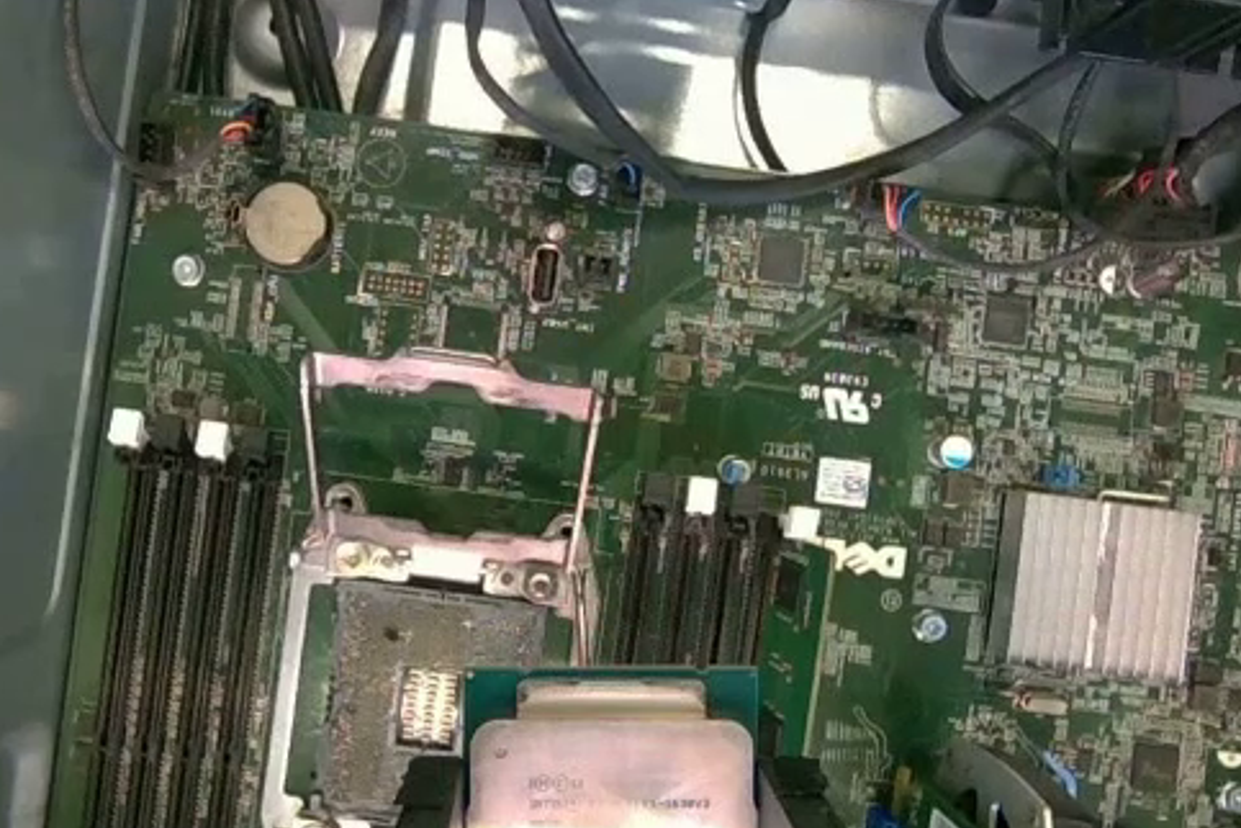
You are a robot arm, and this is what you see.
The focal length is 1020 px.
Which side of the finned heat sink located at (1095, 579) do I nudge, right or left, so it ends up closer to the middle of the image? right
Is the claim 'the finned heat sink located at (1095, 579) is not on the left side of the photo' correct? yes
